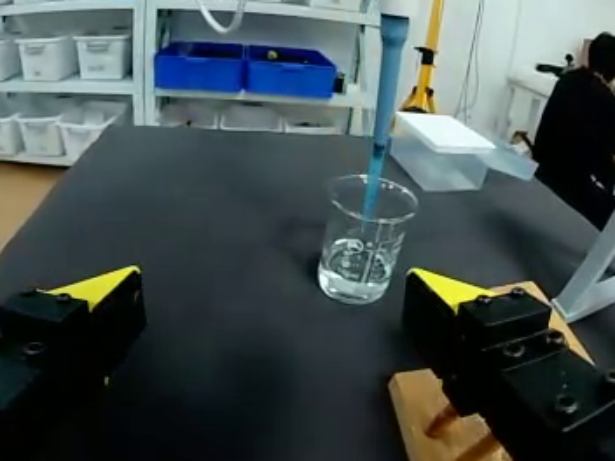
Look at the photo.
Work out which of pixel (318,128) and pixel (352,168) is closer to the camera.
Answer: pixel (352,168)
nearer the camera? pixel (60,142) or pixel (559,7)
Answer: pixel (60,142)
At what distance from the camera does pixel (331,236) appear? Report lengths in feet.
Answer: 0.9
Could you estimate how far pixel (339,16) is from the camera? Report lengths in feet.
Answer: 4.8
depth of pixel (570,21)
Report lengths in feet.
Answer: 6.9
